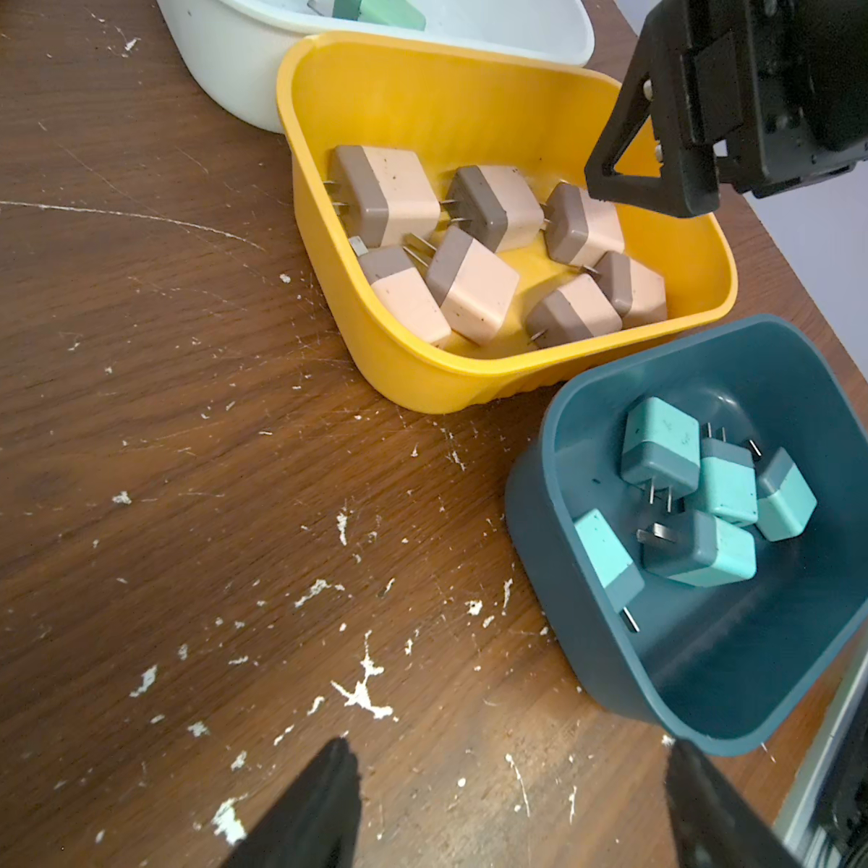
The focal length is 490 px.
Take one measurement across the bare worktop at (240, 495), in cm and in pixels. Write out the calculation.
Physical size: about 30.0 cm
Opposite edges: (239, 121), (241, 820)
Size in pixels = sqrt((241 - 239)^2 + (820 - 121)^2) = 699 px
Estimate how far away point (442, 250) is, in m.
0.25
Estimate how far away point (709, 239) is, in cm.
30.9
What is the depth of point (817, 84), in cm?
16.8
